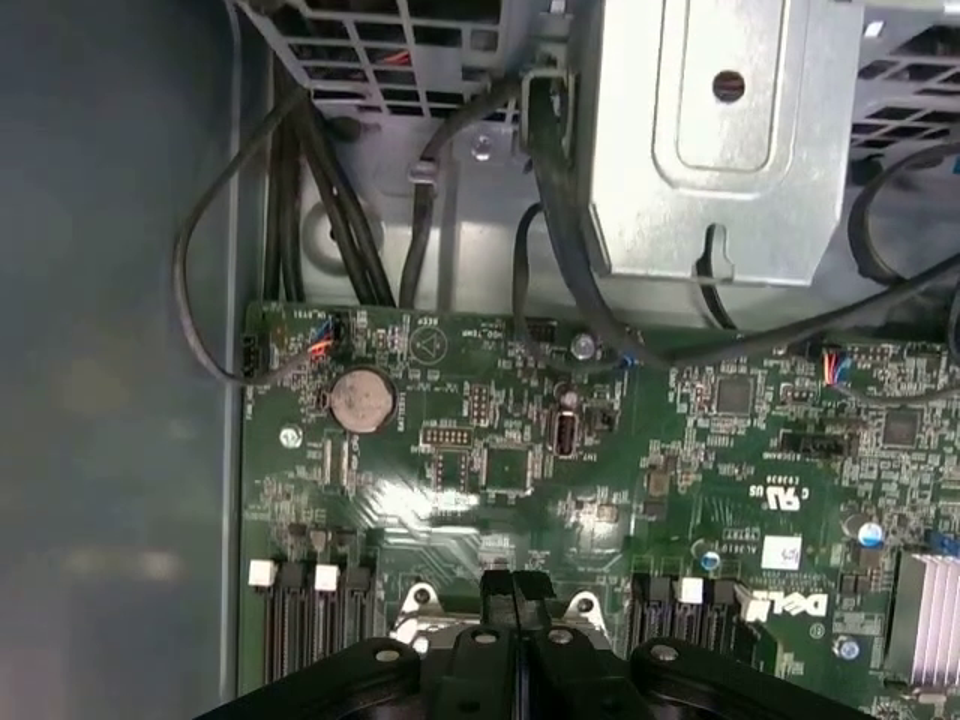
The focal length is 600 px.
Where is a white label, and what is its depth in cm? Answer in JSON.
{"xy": [782, 548], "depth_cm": 20.5}
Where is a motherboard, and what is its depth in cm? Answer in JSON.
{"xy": [752, 513], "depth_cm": 20.4}
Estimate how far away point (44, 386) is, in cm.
10.9
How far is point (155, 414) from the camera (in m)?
0.15
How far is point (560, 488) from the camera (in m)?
0.20
